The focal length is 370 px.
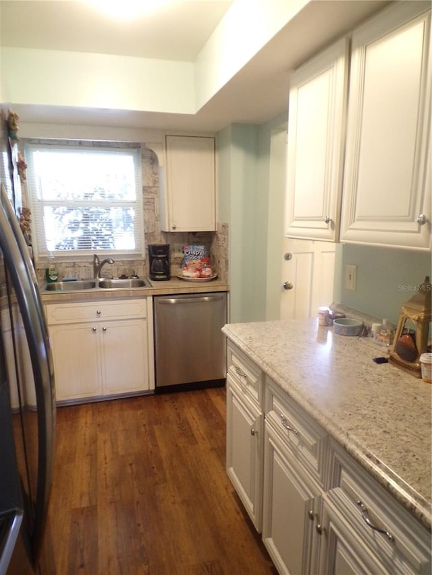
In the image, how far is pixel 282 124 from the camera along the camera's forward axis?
2.59 metres

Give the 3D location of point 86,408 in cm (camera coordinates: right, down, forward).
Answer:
(-102, 96, 294)

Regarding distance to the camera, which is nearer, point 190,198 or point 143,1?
point 143,1

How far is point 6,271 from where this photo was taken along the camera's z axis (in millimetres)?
704

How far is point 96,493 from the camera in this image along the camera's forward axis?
6.61ft

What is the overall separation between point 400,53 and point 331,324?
116cm

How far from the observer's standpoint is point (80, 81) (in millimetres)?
2408

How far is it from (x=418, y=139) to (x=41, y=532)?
142 cm

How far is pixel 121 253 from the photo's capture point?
3.42 metres

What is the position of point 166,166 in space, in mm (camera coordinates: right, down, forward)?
(-422, -1034, 3156)

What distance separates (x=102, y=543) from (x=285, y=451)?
1038 millimetres

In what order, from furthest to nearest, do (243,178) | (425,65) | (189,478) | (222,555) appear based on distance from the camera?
(243,178), (189,478), (222,555), (425,65)

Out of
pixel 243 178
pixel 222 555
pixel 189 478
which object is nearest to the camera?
pixel 222 555

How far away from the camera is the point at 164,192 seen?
318 cm

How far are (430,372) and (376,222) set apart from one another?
0.53 metres

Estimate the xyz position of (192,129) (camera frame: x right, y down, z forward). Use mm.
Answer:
(-192, -1310, 3064)

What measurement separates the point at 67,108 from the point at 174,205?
3.58ft

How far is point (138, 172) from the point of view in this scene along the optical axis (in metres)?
3.37

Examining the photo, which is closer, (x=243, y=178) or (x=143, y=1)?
(x=143, y=1)

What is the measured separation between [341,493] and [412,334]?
641mm

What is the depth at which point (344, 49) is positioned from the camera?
1385 mm

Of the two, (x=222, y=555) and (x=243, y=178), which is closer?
(x=222, y=555)

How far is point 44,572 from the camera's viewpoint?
92 cm
